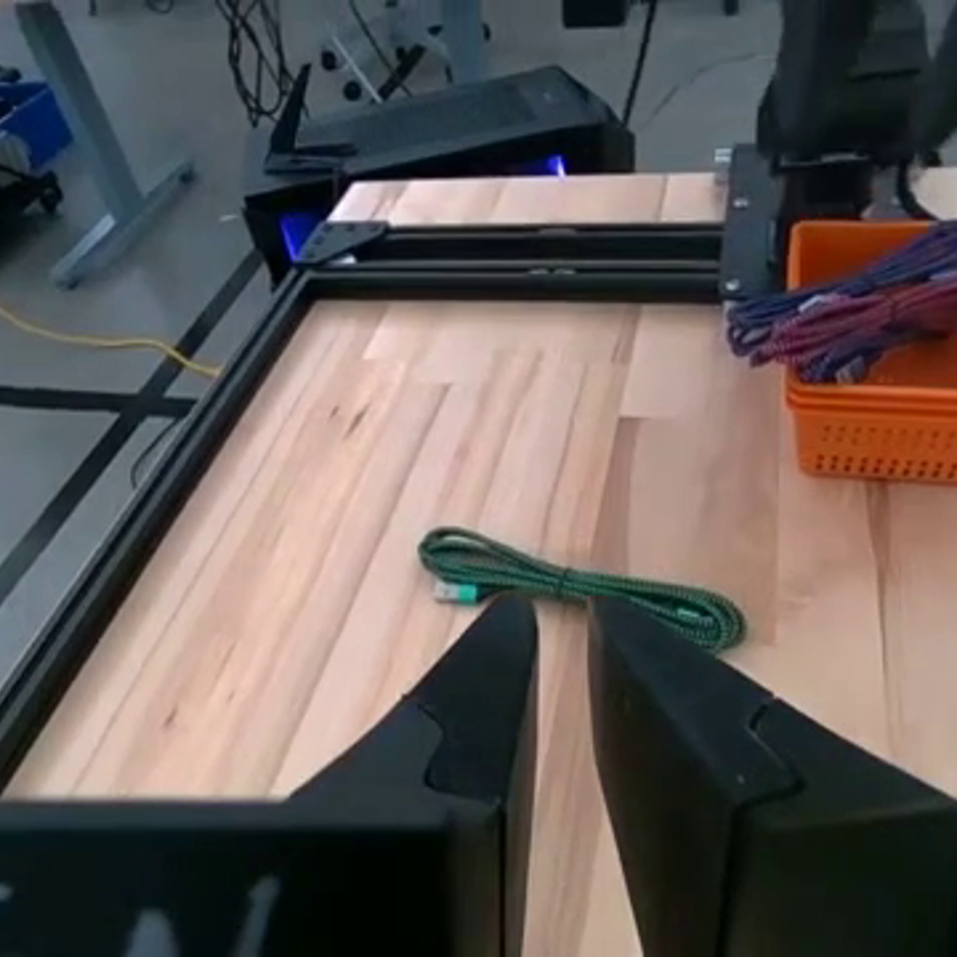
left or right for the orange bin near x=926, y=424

right

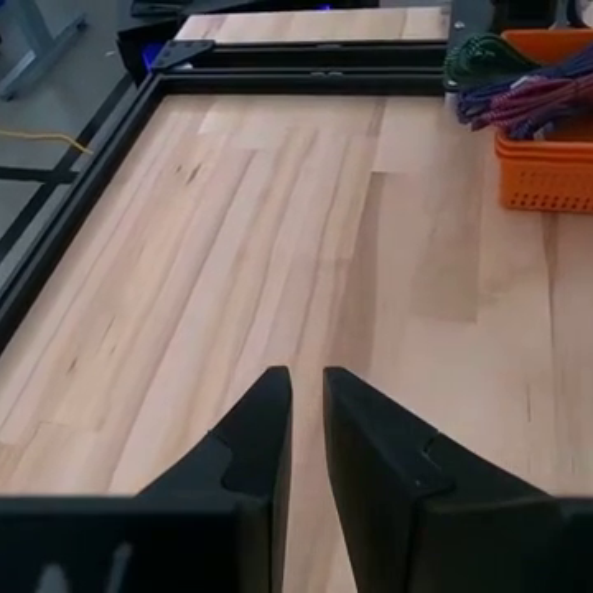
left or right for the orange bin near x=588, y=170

right

